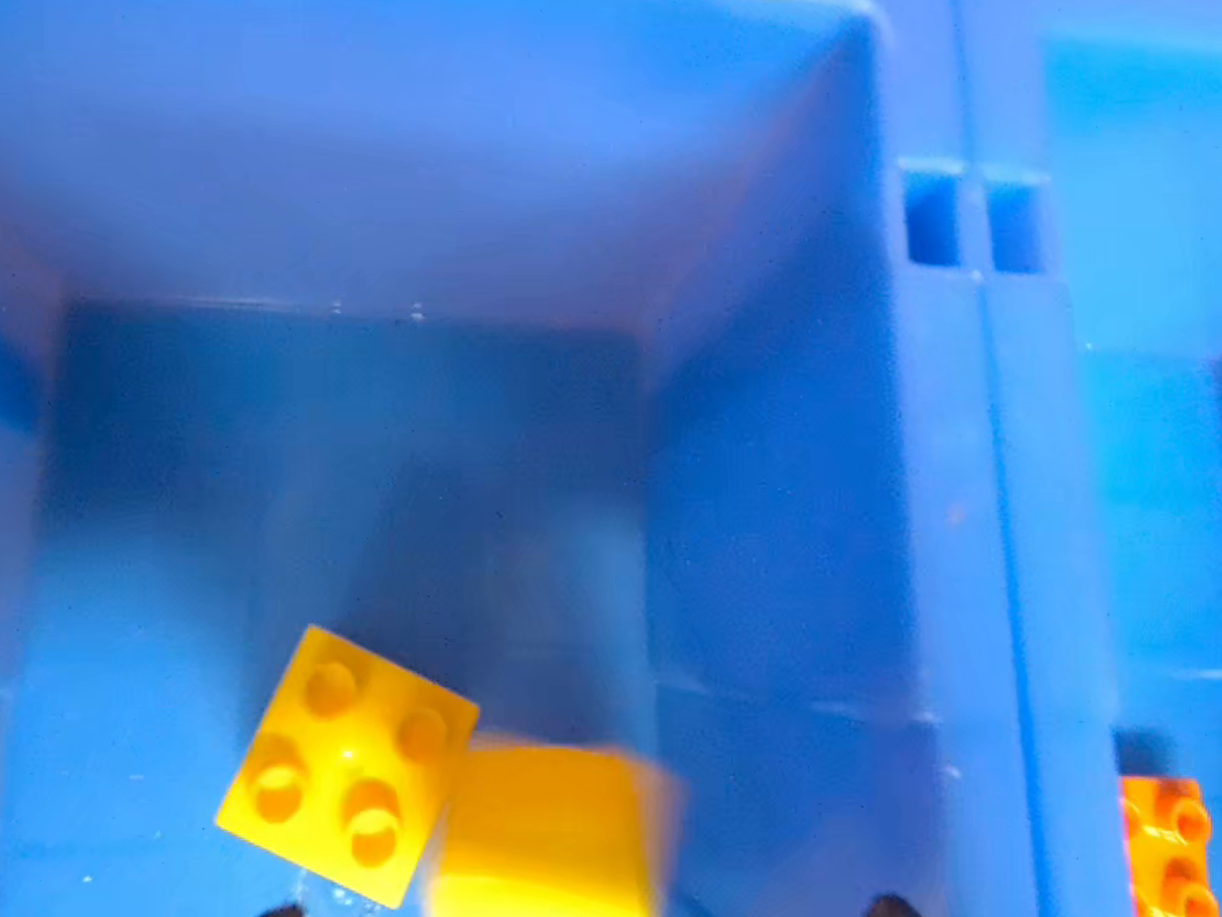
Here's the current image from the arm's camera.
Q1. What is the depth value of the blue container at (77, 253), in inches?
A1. Roughly 6.6 in.

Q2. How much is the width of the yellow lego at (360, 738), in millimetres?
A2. Roughly 31 mm.

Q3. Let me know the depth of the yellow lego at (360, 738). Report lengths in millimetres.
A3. Roughly 149 mm.

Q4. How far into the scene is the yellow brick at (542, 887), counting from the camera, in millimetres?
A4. Roughly 145 mm.

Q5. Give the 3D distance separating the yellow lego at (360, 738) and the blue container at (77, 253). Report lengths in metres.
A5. Roughly 0.097 m.

